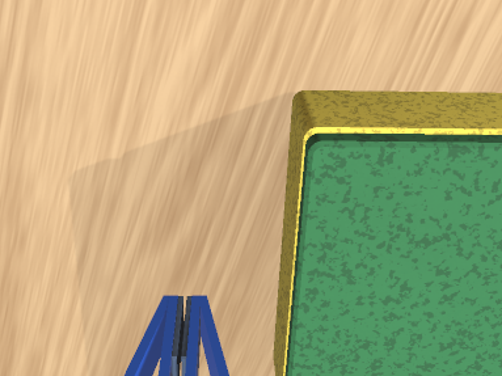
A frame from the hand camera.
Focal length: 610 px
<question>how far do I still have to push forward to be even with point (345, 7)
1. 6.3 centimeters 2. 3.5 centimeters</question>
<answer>2</answer>
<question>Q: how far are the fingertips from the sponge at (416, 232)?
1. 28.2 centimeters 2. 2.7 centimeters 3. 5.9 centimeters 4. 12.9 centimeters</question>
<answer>3</answer>
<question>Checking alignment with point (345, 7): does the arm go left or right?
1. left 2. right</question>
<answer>2</answer>
